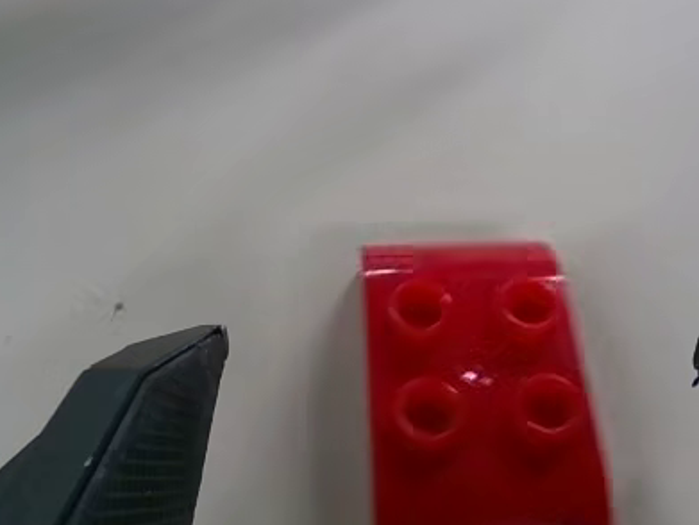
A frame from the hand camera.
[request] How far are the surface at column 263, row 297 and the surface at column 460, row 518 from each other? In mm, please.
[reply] 57
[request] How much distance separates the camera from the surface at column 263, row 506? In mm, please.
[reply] 108
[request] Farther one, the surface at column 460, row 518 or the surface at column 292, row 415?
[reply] surface at column 292, row 415
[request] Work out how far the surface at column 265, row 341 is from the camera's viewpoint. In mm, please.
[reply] 126
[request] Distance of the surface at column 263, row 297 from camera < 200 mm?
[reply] Yes
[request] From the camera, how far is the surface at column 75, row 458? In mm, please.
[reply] 65
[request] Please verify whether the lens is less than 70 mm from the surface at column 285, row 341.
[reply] No
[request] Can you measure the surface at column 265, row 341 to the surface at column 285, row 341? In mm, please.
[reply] 3
